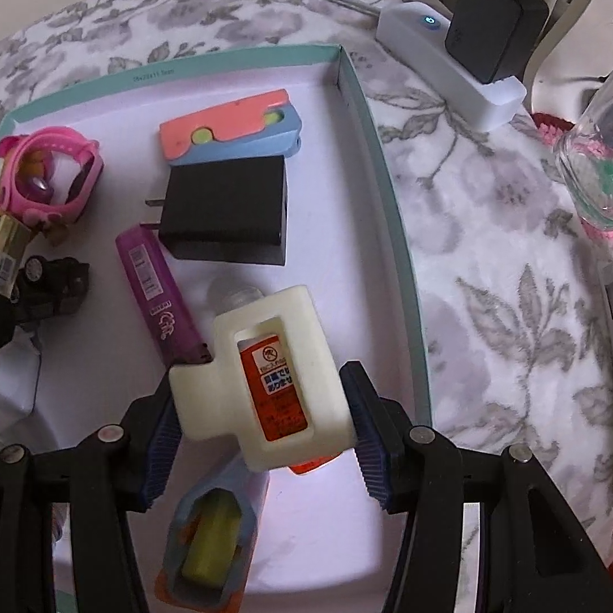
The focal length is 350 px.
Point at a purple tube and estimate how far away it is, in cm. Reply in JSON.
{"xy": [172, 328], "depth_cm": 13.8}
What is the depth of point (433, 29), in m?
0.17
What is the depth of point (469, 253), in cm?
15.3
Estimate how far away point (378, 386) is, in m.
0.14
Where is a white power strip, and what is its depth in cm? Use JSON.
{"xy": [411, 31], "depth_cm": 17.8}
